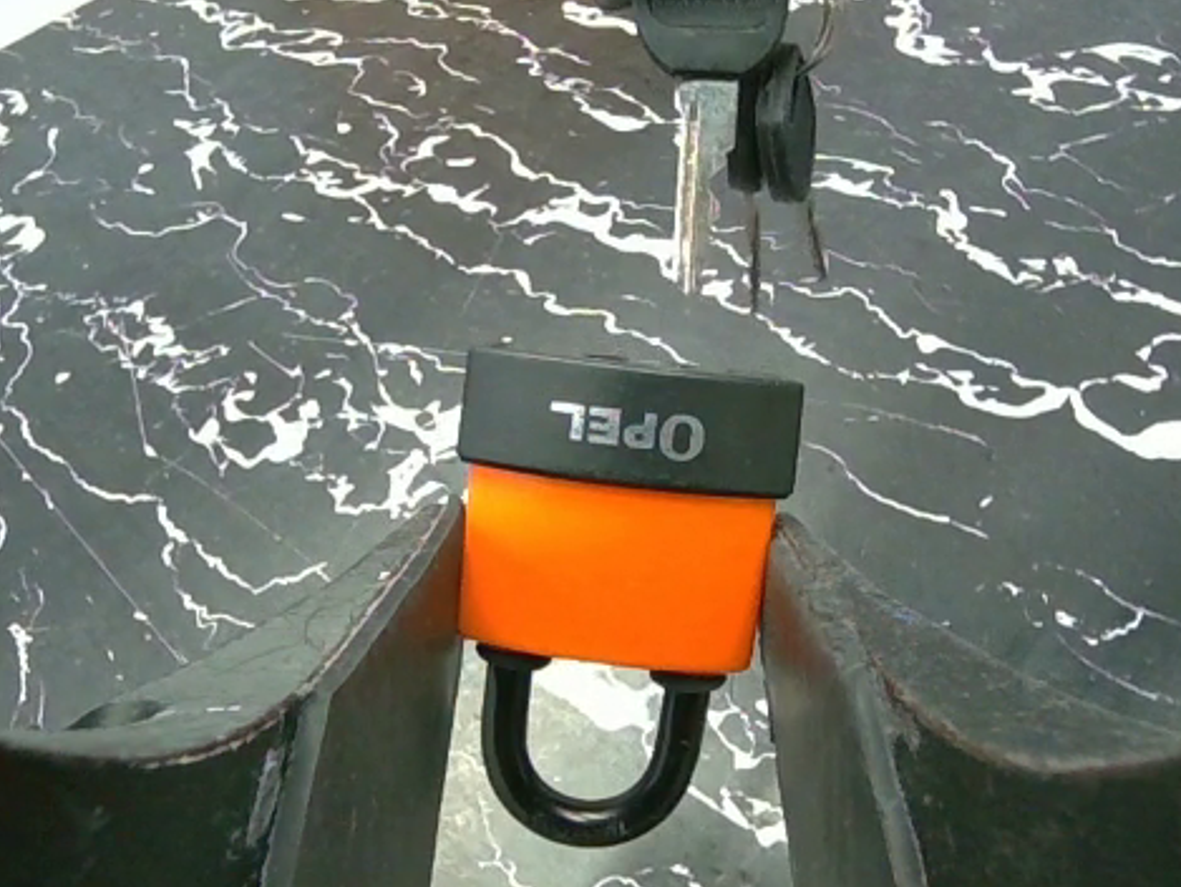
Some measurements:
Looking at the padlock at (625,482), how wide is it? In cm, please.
Around 4.0 cm across.
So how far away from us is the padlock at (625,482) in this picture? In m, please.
Roughly 0.127 m from the viewpoint.
